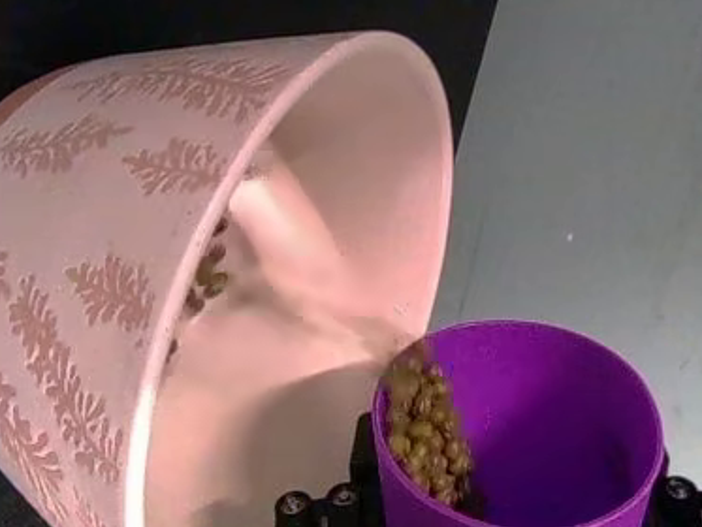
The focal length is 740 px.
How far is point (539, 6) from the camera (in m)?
0.783
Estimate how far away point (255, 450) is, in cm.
20.7
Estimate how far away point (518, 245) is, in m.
0.753
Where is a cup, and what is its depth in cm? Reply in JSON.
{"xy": [149, 415], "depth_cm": 11.2}
